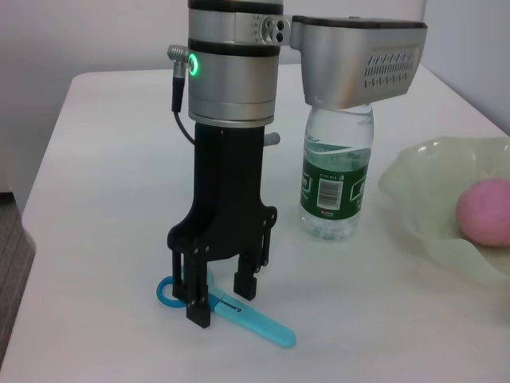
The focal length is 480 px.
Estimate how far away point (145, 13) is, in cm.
79.4
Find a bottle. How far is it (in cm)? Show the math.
Pixel: (339, 136)
Edge pixels: (303, 169), (366, 174)
Size in the image = √((366 − 303)² + (174 − 169)²) = 63 px
Actual size ≈ 5.6 cm
Distance from the camera = focal length × actual size ÷ size in the image = 480 × 5.6 ÷ 63 = 42.7 cm
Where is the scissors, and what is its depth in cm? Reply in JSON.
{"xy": [224, 305], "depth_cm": 39.1}
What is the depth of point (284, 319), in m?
0.389
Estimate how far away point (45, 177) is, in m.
0.548
